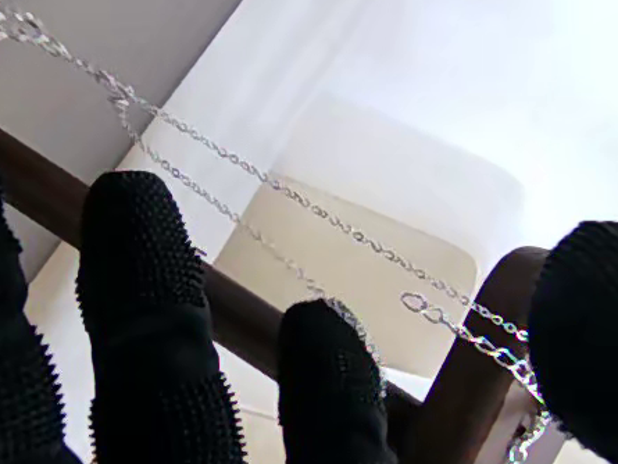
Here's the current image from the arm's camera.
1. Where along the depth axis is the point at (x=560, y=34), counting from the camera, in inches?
17 inches
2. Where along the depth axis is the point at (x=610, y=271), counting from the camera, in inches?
3 inches
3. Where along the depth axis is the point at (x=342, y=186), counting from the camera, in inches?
15 inches
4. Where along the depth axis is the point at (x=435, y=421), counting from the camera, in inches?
7 inches
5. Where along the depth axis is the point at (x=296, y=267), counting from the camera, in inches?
15 inches
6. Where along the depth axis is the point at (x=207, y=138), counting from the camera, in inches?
16 inches
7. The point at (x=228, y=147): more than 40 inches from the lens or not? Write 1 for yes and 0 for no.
0
